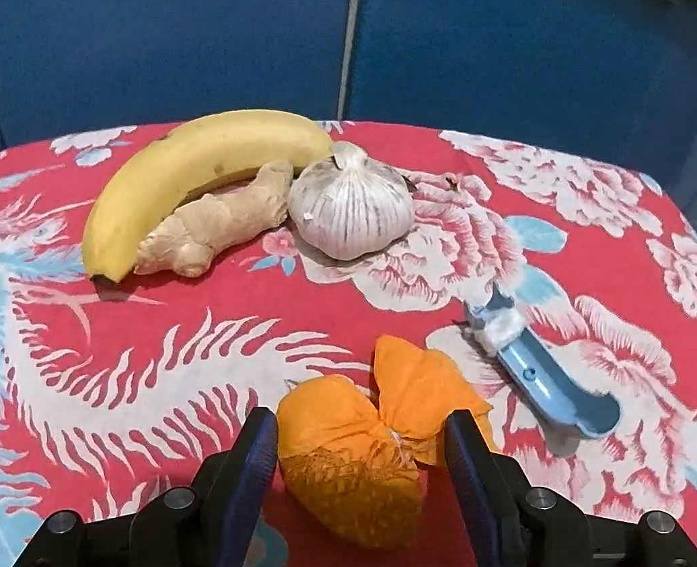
**Question:** which one closer to camera, point x=519, y=231 or point x=502, y=440?
(A) point x=519, y=231 (B) point x=502, y=440
**Answer:** B

**Question:** In this image, which is closer: point x=624, y=95 or point x=343, y=187?
(A) point x=624, y=95 (B) point x=343, y=187
**Answer:** B

**Question:** Range to point x=450, y=376?
(A) 5.1 inches (B) 2.6 inches
**Answer:** A

**Question:** Give the depth of point x=434, y=196 relative to the camera.
(A) 3.8 inches (B) 13.0 inches (C) 5.7 inches (D) 8.6 inches
**Answer:** D

**Question:** what is distance of point x=677, y=502 to the camera
(A) 4.4 inches (B) 2.5 inches
**Answer:** A

